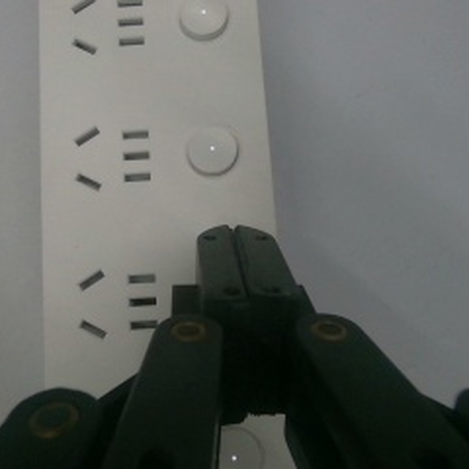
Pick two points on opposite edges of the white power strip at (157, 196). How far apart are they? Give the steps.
Actual size ≈ 6.5 cm
Opposite edges: (44, 198), (273, 195)
Apparent size = √((273 − 44)² + (198 − 195)²) = 229 px
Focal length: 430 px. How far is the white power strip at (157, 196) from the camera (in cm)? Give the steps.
Distance from the camera = focal length × actual size ÷ apparent size = 430 × 6.5 ÷ 229 = 12.2 cm
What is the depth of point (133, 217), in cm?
12.0
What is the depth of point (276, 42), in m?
0.161
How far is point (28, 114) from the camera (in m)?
0.158
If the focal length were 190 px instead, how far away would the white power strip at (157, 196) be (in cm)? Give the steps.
Distance from the camera = focal length × actual size ÷ apparent size = 190 × 6.5 ÷ 229 = 5.4 cm
